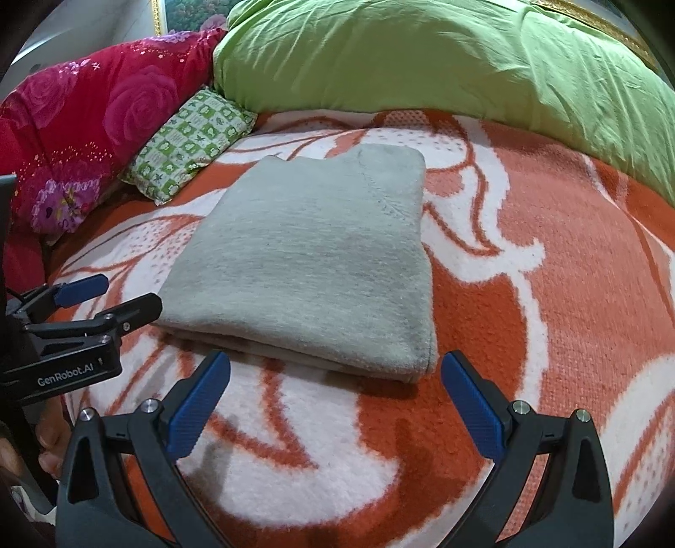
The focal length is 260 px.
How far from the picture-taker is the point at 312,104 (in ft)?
1.593

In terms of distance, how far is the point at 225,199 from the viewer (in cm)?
26.1

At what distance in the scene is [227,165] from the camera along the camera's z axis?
480 millimetres

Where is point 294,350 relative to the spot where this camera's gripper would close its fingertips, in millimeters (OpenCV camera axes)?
(-28, 9, 28)

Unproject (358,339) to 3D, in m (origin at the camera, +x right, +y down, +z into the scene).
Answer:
(0.013, 0.036, 0.150)

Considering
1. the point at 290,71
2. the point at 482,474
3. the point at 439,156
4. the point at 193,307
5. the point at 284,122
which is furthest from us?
the point at 284,122

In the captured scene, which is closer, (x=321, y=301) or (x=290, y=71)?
(x=321, y=301)

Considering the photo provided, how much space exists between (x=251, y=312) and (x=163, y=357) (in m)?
0.109

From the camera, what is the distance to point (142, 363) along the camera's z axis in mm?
176

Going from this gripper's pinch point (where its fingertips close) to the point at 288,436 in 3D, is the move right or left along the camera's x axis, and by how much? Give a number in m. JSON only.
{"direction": "left", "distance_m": 0.031}

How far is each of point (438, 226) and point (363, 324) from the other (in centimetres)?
17.9

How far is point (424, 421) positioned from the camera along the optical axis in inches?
5.47

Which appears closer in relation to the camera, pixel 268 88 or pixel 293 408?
pixel 293 408

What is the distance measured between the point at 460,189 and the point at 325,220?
216 mm

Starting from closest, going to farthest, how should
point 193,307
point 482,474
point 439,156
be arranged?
1. point 482,474
2. point 193,307
3. point 439,156

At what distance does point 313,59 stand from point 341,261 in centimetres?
49.4

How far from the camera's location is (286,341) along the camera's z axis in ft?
0.502

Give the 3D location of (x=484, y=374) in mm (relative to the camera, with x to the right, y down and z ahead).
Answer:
(102, 66, 149)

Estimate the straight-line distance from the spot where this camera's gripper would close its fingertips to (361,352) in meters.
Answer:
0.023

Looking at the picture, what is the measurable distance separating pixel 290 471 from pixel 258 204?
0.721 ft

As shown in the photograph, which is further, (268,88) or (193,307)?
(268,88)

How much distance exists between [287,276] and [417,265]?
0.294ft

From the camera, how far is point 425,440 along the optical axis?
129 mm

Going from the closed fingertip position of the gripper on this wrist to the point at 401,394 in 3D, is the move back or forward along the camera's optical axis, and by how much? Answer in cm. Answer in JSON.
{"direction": "forward", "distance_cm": 2.7}

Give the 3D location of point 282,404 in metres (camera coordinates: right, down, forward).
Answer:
(-0.036, 0.083, 0.155)

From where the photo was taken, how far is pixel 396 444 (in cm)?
13.1

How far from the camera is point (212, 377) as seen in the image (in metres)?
0.094
